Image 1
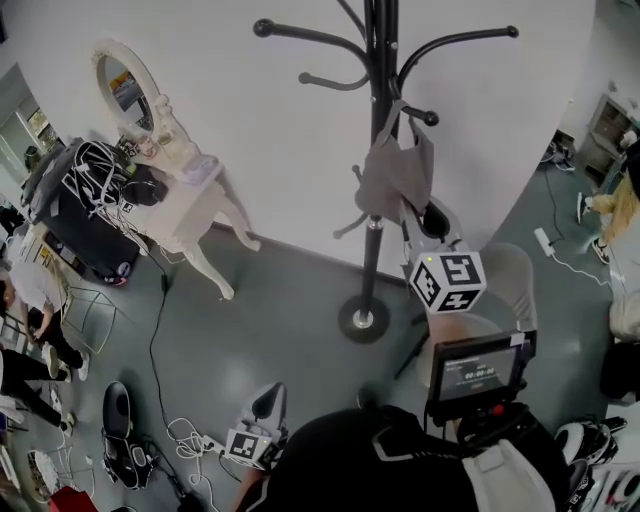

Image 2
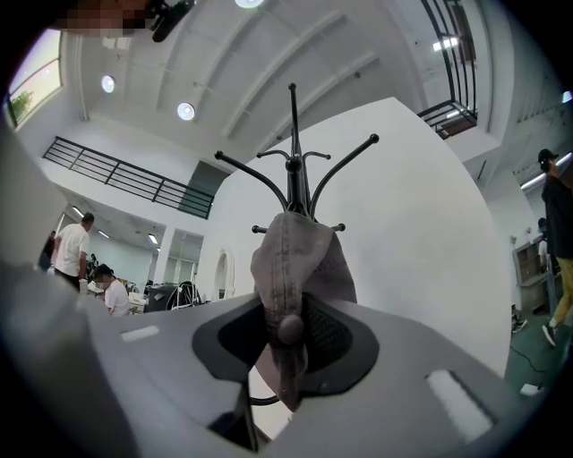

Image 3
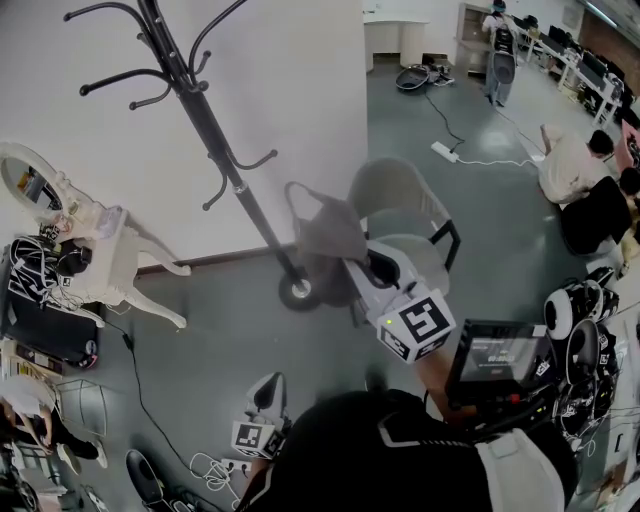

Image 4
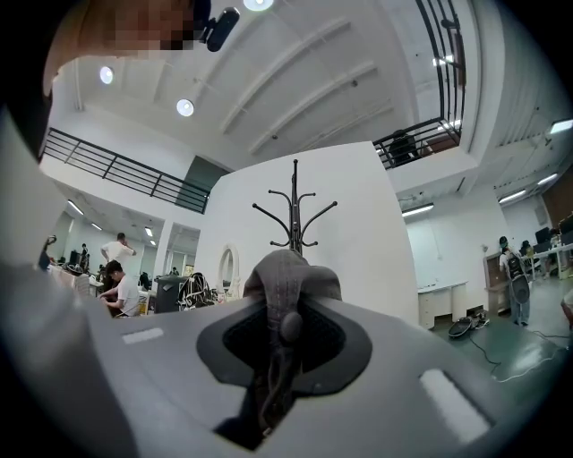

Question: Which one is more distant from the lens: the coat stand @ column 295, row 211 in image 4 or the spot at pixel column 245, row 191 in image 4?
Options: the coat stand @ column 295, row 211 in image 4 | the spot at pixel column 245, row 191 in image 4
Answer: the spot at pixel column 245, row 191 in image 4

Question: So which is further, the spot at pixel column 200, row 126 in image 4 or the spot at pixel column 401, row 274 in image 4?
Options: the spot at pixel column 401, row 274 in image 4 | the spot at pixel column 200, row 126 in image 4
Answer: the spot at pixel column 200, row 126 in image 4

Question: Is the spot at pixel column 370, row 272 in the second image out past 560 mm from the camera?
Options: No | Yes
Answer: No

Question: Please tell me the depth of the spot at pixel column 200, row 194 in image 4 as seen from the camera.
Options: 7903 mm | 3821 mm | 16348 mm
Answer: 3821 mm

